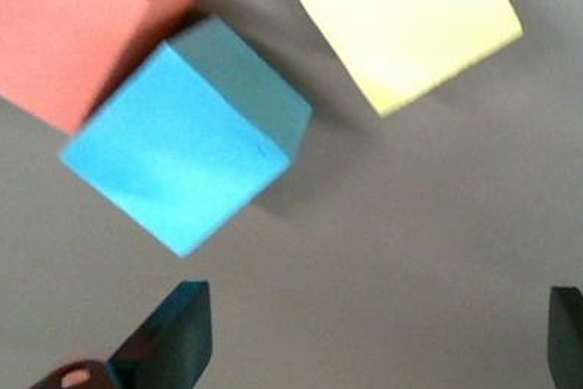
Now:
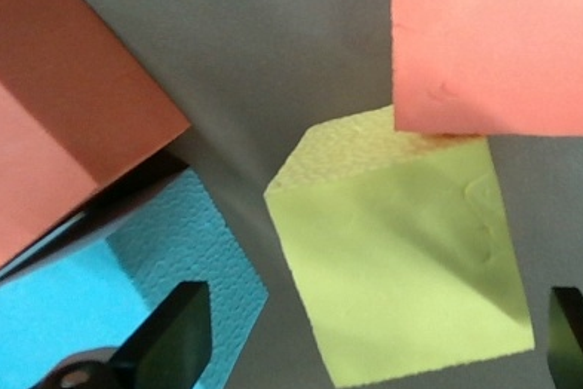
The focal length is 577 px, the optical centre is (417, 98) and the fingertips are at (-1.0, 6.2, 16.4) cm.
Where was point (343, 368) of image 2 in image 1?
[380, 88]
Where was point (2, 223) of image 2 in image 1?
[86, 57]
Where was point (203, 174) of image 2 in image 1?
[227, 19]
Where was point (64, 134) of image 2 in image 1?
out of view
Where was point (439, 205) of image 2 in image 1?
out of view
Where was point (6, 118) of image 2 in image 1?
out of view
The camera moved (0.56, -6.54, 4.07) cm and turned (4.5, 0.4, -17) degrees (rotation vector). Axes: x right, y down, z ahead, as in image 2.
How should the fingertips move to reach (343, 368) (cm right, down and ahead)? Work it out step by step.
Match in image 1: (380, 88)
Lens distortion: small
Without the rotation = (380, 88) rotated by (-4.5, -0.4, 17) degrees = (374, 122)
Disparity in y = 122 - 368 = -246 px
Pixels from centre = 122 - 98 = 24 px
Depth = (focal length * move down - pixels from centre * move ahead) / disparity = (577 * (-6.54) - 24 * 4.07) / (-246) = (-3773.58 - 97.68) / (-246) = -3871.26 / (-246) = 15.7 cm
Right of the camera = (x - centre x) * depth / focal length = (343 - 417) * 15.7 / 577 = -2.0 cm
Down from the camera = (y - centre y) * depth / focal length = (368 - 98) * 15.7 / 577 = 7.3 cm
From the fingertips = (right, down, depth) - fingertips = (-2.0, 7.3, 15.7) - (-1.0, 6.2, 16.4) = (-1.0, 1.1, -0.7) cm
Between the fingers? maybe
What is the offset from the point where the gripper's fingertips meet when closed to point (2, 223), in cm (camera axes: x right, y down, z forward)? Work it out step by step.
Match in image 1: (86, 57)
Lens distortion: small
Without the rotation = (86, 57) rotated by (-4.5, -0.4, 17) degrees = (103, 7)
Disparity in y = 7 - 223 = -216 px
Pixels from centre = 7 - 98 = -91 px
Depth = (focal length * move down - pixels from centre * move ahead) / disparity = (577 * (-6.54) - (-91) * 4.07) / (-216) = (-3773.58 - (-370.37)) / (-216) = -3403.21 / (-216) = 15.8 cm
Right of the camera = (x - centre x) * depth / focal length = (2 - 417) * 15.8 / 577 = -11.4 cm
Down from the camera = (y - centre y) * depth / focal length = (223 - 98) * 15.8 / 577 = 3.4 cm
From the fingertips = (right, down, depth) - fingertips = (-11.4, 3.4, 15.8) - (-1.0, 6.2, 16.4) = (-10.4, -2.8, -0.6) cm
Between the fingers? no
